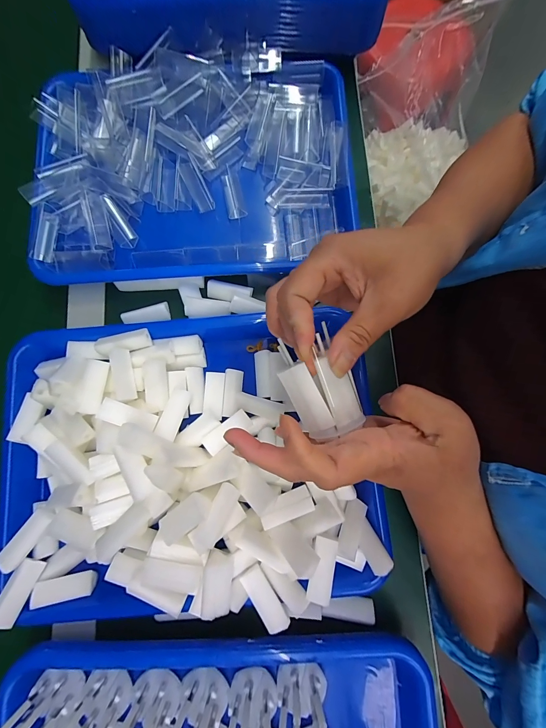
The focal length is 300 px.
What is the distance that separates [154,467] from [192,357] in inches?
4.38

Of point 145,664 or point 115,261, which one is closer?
point 145,664

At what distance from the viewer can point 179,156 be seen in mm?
322

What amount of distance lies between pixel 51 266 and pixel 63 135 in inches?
5.98

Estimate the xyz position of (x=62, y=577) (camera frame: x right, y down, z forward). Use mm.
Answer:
(-184, 186, 258)

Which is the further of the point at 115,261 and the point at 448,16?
the point at 448,16

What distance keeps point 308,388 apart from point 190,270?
0.602 ft

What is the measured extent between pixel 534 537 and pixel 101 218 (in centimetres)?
43.2

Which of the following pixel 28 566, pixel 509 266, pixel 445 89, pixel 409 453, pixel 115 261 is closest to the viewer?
pixel 409 453

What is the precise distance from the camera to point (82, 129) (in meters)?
0.326

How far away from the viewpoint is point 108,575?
244 mm

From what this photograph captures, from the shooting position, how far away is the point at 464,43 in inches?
27.20

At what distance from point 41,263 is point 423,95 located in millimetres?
908

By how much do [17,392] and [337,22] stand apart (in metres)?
0.496

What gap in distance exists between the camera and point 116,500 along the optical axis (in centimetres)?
24.2

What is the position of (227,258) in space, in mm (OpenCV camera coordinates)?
(-49, -114, 325)

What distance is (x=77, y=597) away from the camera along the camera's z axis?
25.0 centimetres

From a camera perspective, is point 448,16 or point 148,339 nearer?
point 148,339

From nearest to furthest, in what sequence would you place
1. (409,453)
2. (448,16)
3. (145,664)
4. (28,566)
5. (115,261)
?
(409,453) → (145,664) → (28,566) → (115,261) → (448,16)

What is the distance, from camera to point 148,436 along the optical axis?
0.239 metres

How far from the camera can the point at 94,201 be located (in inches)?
12.15

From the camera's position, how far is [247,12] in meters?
0.303

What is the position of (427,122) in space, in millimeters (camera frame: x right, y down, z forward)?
(412, -643, 805)
